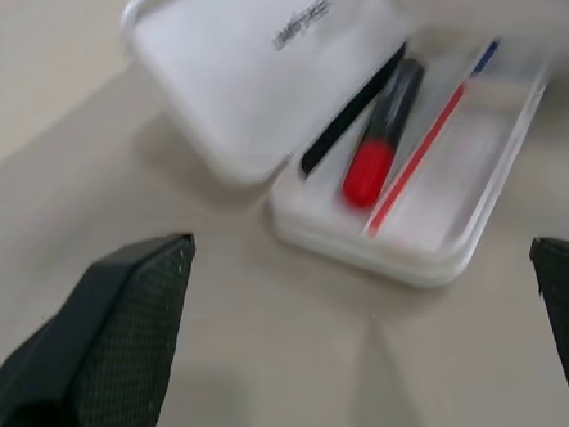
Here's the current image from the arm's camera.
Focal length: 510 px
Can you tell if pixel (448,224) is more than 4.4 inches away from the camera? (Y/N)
Y
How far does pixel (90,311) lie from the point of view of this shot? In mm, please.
68 millimeters or so.
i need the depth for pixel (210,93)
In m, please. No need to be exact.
Looks like 0.21 meters.
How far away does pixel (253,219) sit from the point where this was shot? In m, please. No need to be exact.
0.23 meters or so.
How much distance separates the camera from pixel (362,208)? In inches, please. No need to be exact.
About 9 inches from the camera.
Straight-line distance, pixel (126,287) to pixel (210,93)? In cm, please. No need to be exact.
About 15 centimeters.
